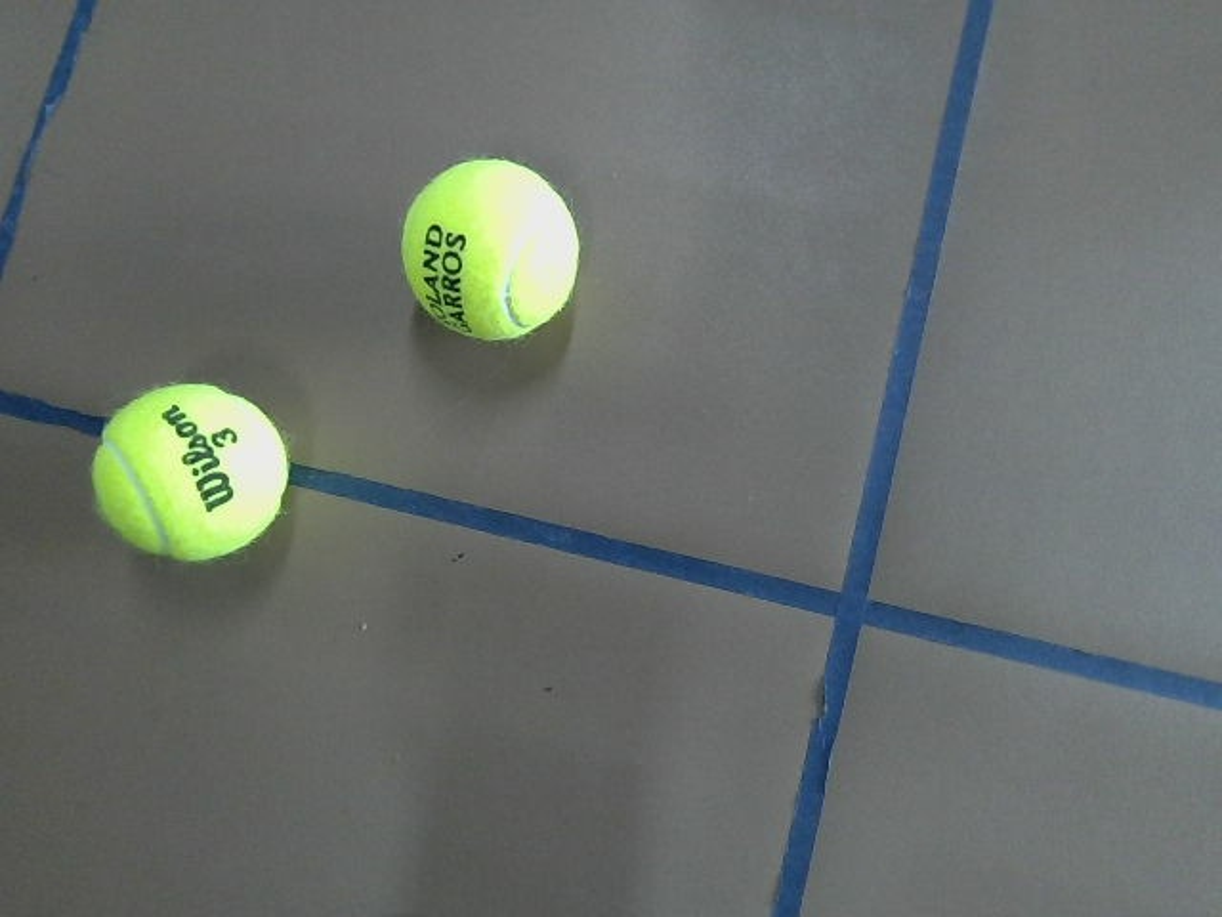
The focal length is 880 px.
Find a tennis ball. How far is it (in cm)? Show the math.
Location: (489, 234)
Edge pixels: (489, 159), (489, 339)
Span in pixels = 339 - 159 = 180 px
Physical span ~ 6.5 cm
Distance = focal length * physical span / span in pixels = 880 * 6.5 / 180 = 31.8 cm
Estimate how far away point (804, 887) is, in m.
0.338
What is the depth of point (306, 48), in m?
0.400
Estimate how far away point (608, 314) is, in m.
0.372
